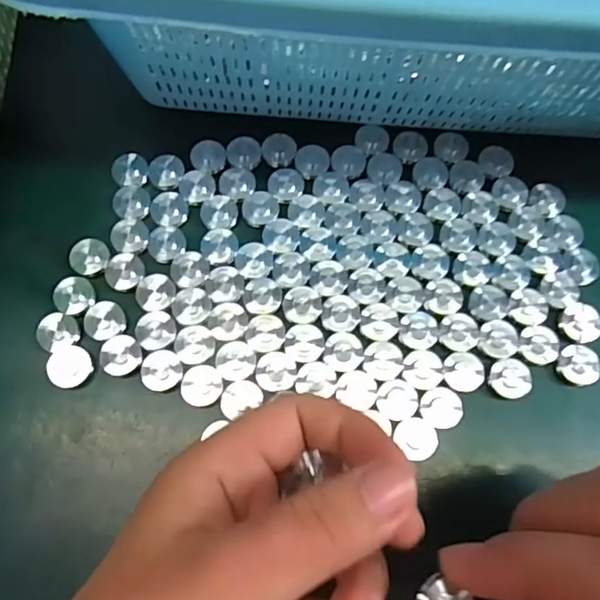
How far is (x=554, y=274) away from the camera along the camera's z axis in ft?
0.72

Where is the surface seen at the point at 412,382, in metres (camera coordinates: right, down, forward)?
(0.043, 0.031, 0.204)

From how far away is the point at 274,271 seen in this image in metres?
0.22

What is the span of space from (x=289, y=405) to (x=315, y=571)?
0.167 ft

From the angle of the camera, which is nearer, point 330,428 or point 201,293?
point 330,428

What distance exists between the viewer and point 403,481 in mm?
132

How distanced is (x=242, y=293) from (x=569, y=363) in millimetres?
130

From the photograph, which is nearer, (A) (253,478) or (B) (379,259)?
(A) (253,478)

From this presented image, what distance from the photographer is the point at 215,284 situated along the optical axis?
21.5cm

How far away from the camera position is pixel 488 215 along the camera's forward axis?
0.756ft

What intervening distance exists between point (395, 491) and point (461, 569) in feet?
0.09

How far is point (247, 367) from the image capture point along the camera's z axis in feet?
0.67

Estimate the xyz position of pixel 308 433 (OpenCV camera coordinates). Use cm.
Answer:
(0.2, 3.9, 15.8)

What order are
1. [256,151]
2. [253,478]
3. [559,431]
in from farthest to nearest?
1. [256,151]
2. [559,431]
3. [253,478]

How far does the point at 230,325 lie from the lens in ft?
0.69

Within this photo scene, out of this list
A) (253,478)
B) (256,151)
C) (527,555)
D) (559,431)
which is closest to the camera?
(527,555)

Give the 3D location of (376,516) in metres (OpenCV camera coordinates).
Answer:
(0.018, 0.051, 0.126)

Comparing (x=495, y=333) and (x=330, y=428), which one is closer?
(x=330, y=428)

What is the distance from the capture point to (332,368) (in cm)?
20.5

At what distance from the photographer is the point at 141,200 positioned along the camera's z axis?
0.23 meters

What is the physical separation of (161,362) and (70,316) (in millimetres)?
41

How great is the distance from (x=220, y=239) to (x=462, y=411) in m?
0.12
